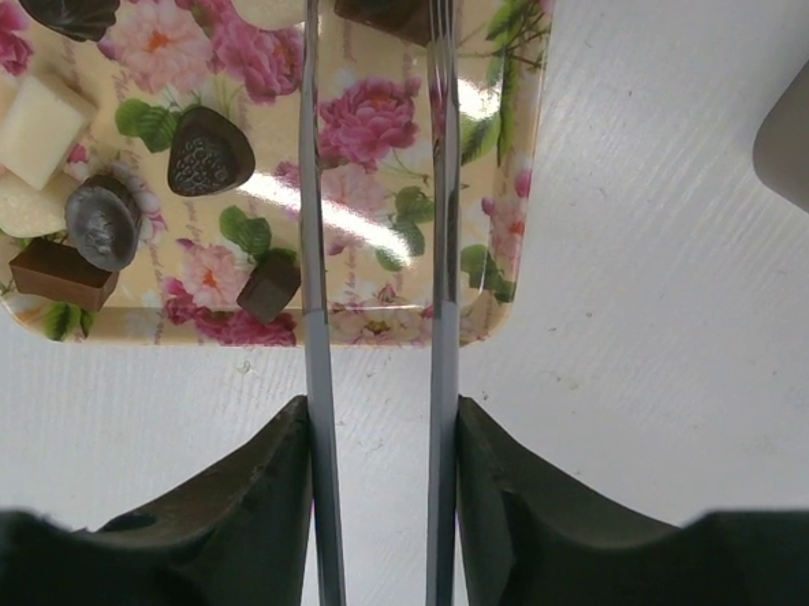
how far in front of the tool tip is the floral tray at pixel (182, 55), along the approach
The fingertips would draw level with the floral tray after a forward move of 121 millimeters.

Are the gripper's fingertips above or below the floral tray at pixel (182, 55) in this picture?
The gripper's fingertips appear below the floral tray at pixel (182, 55) in the picture.

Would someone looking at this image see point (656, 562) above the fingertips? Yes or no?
No.

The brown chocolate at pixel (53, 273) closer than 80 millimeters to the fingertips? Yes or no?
no

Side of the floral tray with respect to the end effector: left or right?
Aligning the TCP with the floral tray requires a shift to the left.

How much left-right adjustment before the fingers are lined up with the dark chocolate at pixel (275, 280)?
The arm's lateral step to align the jaws with the dark chocolate at pixel (275, 280) is 44 millimeters to the left.

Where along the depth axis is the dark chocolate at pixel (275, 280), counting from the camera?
Looking through the camera, the dark chocolate at pixel (275, 280) is about 232 millimeters away.

